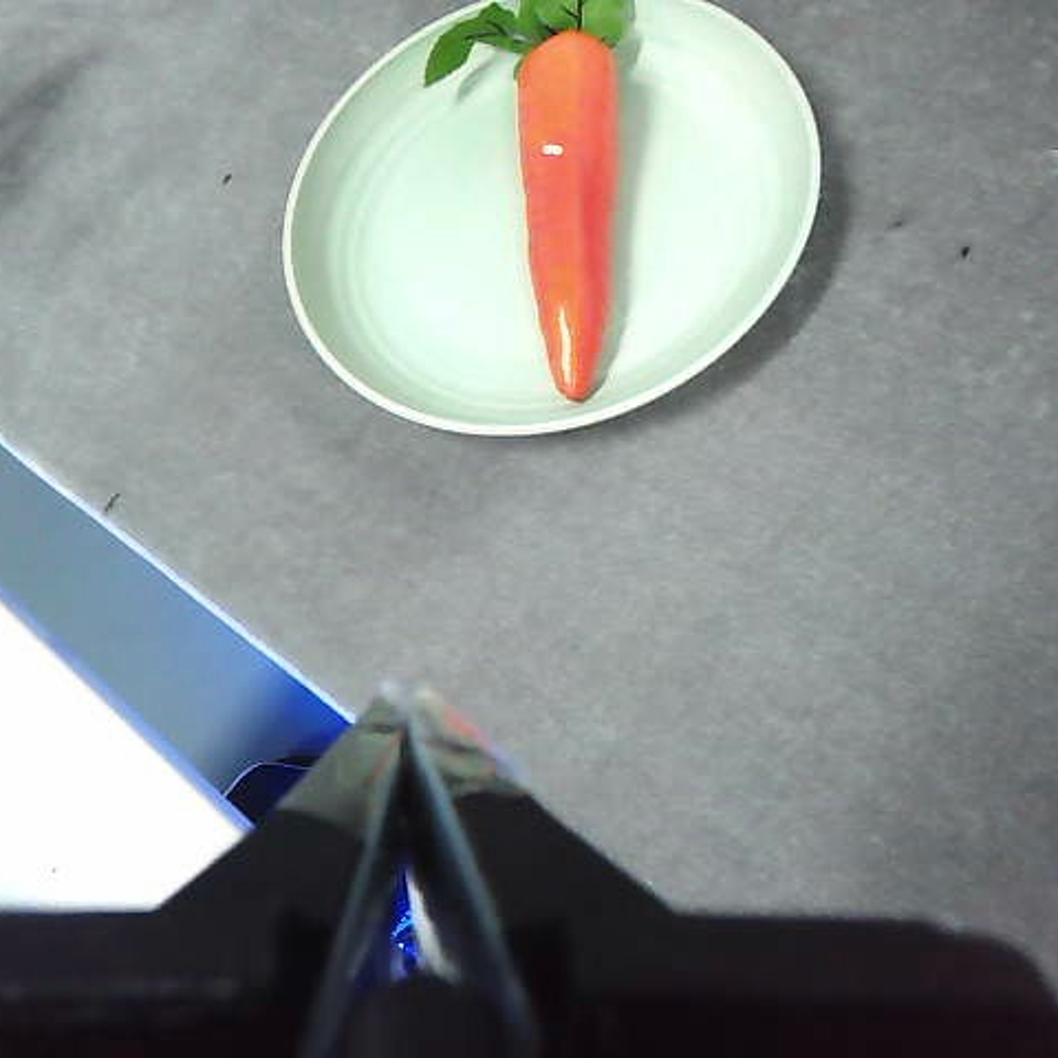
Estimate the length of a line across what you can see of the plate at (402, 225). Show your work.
Real size ≈ 19.5 cm
Edge pixels: (284, 225), (813, 211)
Size in the image = √((813 − 284)² + (225 − 211)²) = 529 px
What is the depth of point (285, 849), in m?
0.09
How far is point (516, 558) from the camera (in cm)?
34.9
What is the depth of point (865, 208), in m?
0.36
